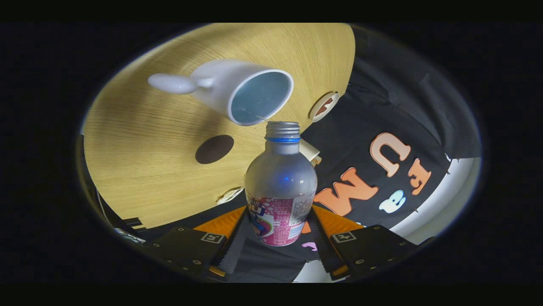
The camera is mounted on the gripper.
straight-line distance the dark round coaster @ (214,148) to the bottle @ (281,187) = 24 cm
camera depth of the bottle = 10 cm
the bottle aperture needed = 6 cm
